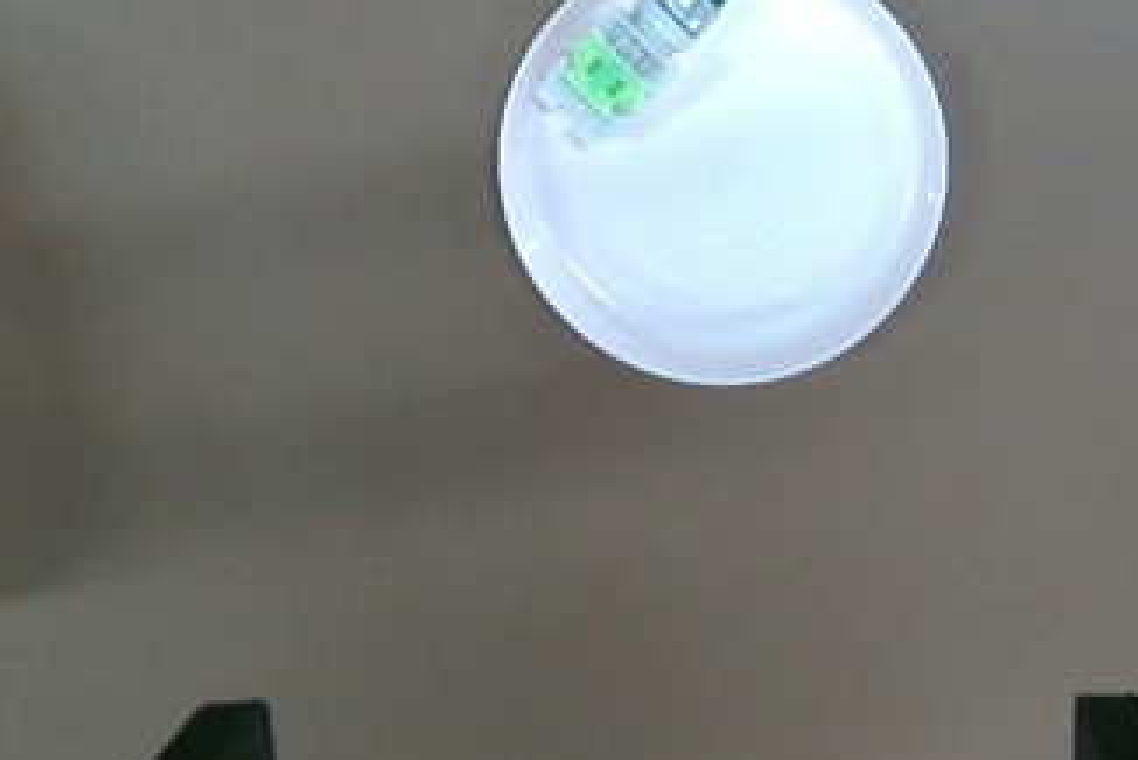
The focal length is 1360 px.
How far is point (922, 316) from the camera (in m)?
0.584
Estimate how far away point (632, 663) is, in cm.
61.4
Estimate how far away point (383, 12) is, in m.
0.565
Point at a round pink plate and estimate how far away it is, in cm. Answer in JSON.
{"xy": [775, 225], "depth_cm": 57.4}
